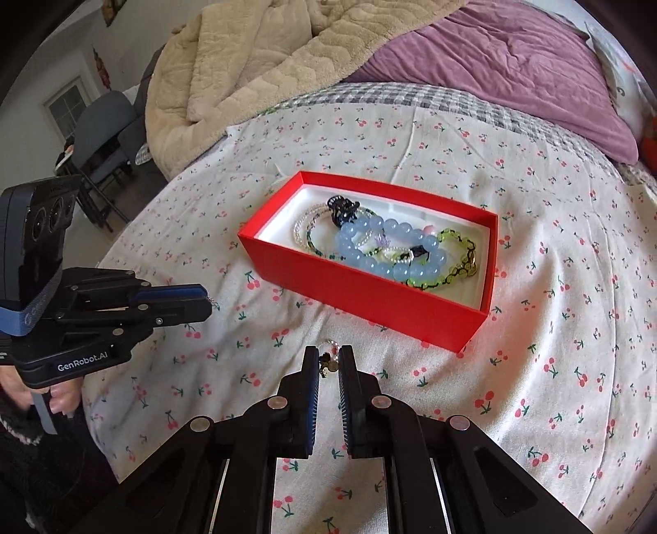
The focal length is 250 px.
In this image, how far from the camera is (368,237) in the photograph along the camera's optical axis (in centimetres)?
18.4

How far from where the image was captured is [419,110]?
0.289m

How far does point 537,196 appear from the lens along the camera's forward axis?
0.196 m

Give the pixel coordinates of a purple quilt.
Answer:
[492,58]

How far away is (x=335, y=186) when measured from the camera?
21.2 centimetres

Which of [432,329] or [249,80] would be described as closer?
[432,329]

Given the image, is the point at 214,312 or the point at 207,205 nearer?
the point at 214,312

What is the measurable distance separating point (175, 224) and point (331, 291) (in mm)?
292

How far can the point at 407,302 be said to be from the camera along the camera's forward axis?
0.465ft

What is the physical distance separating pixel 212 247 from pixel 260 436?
0.238m

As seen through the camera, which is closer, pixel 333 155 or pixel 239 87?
pixel 333 155

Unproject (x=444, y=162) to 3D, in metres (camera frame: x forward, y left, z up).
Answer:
(0.270, -0.146, 0.162)

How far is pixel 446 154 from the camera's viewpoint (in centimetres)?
27.7

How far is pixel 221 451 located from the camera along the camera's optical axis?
0.204 feet

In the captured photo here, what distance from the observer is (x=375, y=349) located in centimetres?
17.0

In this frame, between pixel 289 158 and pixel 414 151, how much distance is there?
172mm

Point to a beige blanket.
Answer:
(246,62)

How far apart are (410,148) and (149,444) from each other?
1.473 ft

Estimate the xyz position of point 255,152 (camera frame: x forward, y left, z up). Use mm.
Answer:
(359, 122, 224)
